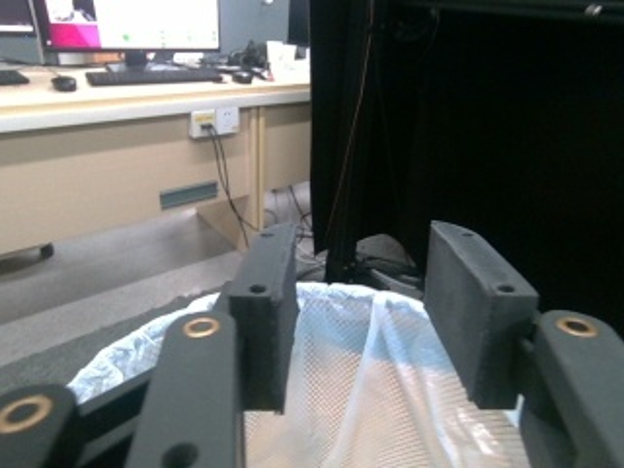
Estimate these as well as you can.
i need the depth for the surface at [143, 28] About 5.0 feet
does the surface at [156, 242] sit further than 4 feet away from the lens Yes
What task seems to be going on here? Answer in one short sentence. The gripper seems to be dropping something into a trash bin.
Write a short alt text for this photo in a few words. Open gripper above a lined bin in an office
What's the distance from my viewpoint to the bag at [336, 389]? About 0.9 feet
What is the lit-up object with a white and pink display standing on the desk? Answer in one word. Monitor
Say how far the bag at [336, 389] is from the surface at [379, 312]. About 0.2 feet
